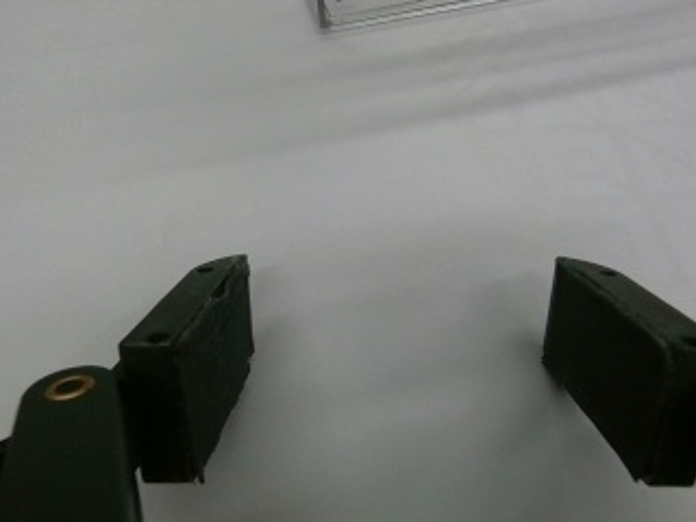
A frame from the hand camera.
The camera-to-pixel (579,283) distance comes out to 85 millimeters.
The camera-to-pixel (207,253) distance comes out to 128 millimeters.
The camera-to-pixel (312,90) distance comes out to 155 millimeters.
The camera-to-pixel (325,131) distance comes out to 148 millimeters.
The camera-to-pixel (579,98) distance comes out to 150 millimeters.
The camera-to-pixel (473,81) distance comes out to 155 millimeters.
